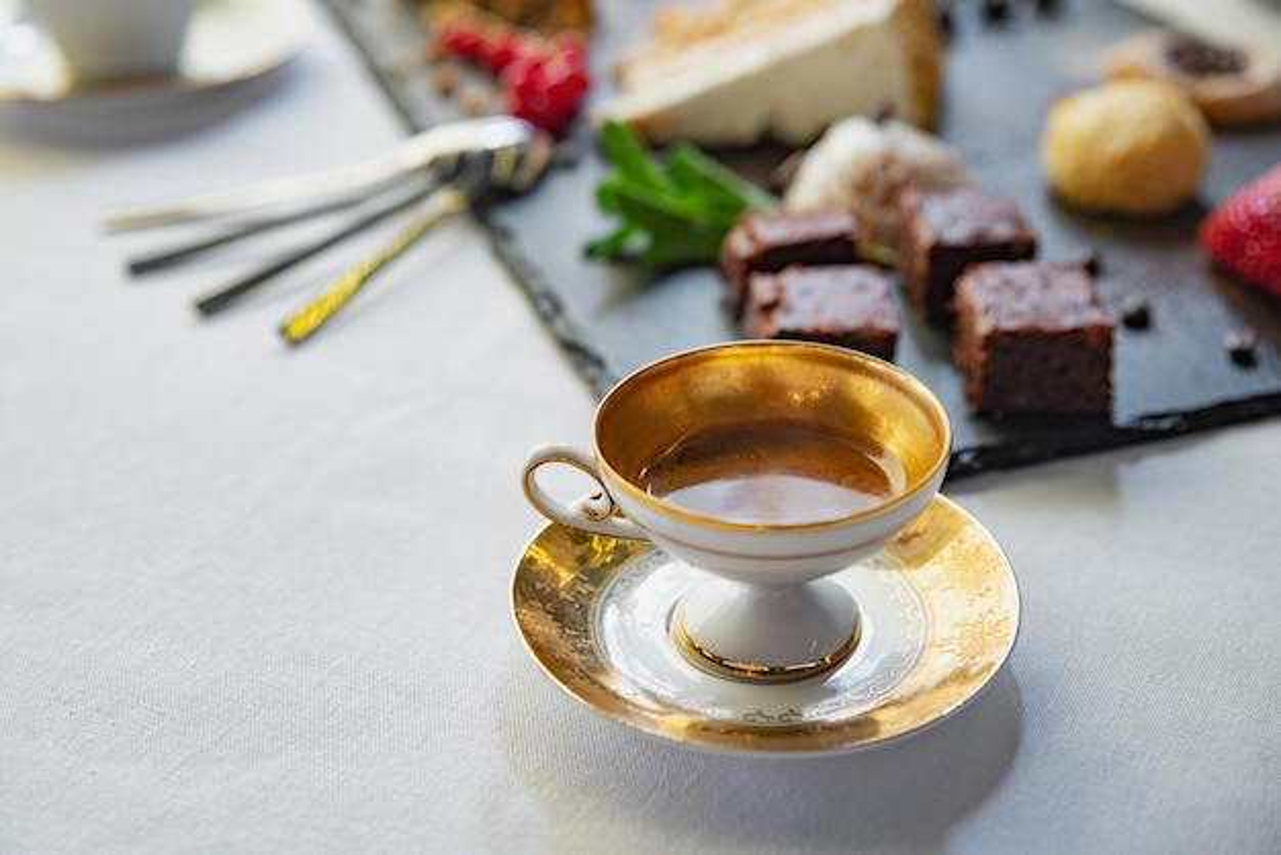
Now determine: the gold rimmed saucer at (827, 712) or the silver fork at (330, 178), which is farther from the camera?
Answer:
the silver fork
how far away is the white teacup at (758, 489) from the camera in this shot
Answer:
0.473 m
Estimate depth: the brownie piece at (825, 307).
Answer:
0.613 m
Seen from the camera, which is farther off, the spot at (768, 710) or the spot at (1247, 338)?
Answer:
the spot at (1247, 338)
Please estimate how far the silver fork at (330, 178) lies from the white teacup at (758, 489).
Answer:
0.327 m
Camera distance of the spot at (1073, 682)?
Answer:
0.494 m
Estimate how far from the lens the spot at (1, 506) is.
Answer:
0.572 m
